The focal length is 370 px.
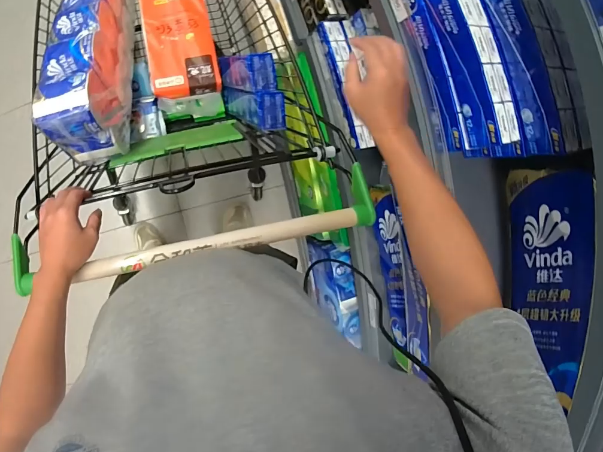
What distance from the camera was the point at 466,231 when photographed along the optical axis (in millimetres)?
386

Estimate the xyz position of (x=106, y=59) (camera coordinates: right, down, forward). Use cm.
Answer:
(-35.3, -33.4, 59.2)

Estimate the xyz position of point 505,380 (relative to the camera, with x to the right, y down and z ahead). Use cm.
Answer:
(16.0, 10.7, 23.0)

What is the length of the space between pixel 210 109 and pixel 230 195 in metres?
0.554

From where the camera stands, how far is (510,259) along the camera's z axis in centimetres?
66.1

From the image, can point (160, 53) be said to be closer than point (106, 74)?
No

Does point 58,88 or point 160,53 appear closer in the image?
point 58,88

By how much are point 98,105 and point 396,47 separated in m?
0.477

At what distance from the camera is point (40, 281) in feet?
1.218

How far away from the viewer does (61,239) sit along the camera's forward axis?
396 mm

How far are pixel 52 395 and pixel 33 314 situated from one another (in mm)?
102

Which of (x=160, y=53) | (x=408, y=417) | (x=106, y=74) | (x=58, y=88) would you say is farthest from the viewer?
(x=160, y=53)

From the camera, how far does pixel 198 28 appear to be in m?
0.787

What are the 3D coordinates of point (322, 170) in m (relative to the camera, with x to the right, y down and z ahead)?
(0.066, -0.167, 1.129)

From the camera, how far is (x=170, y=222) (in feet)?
4.555

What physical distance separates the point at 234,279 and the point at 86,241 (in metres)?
0.225

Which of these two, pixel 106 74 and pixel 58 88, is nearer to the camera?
pixel 58 88

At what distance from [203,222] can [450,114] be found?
1088 millimetres

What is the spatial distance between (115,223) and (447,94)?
1248 millimetres

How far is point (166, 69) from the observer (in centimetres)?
78.8

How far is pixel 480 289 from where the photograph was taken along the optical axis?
1.222ft

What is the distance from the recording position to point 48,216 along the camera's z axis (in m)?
0.407

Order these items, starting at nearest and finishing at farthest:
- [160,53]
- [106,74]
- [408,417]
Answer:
[408,417] → [106,74] → [160,53]
